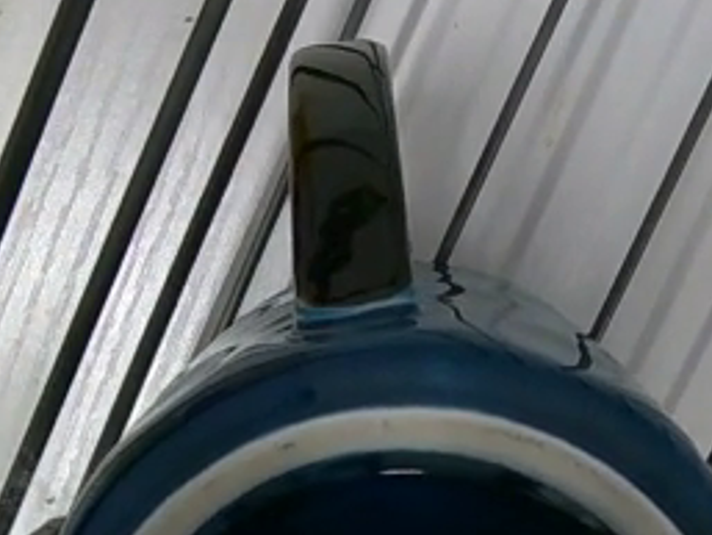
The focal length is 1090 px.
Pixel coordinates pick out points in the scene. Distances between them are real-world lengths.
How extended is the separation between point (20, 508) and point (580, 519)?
153 millimetres

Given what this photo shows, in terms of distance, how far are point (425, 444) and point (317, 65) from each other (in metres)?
0.057

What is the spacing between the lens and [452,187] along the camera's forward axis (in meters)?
0.208

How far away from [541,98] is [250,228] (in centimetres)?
6.0

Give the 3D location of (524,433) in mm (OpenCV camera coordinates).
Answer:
(15, 15, 94)

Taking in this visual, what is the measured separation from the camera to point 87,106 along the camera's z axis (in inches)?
8.40

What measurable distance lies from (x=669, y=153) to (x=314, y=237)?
106 millimetres

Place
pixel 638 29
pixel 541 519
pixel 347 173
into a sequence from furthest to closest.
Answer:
pixel 638 29 > pixel 347 173 > pixel 541 519

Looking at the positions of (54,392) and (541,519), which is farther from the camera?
(54,392)

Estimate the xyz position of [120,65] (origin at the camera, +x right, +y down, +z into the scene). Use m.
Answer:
(-0.044, -0.037, 0.213)

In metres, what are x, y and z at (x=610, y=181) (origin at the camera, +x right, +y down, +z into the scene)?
(0.048, -0.016, 0.206)

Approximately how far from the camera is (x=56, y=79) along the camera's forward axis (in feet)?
0.701

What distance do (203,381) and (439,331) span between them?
23 mm

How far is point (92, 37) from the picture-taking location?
8.38 inches

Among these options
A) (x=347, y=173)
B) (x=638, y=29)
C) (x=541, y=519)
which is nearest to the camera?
(x=541, y=519)

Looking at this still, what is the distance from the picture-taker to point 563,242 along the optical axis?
0.207m

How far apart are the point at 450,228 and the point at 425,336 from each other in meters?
0.110

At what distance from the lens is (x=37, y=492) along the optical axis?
8.54 inches

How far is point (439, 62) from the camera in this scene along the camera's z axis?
0.680 feet

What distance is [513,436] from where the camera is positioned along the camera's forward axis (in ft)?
0.309

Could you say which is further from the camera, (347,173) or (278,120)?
(278,120)

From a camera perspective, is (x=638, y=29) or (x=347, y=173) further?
(x=638, y=29)

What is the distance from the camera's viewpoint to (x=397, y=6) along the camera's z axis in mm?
208
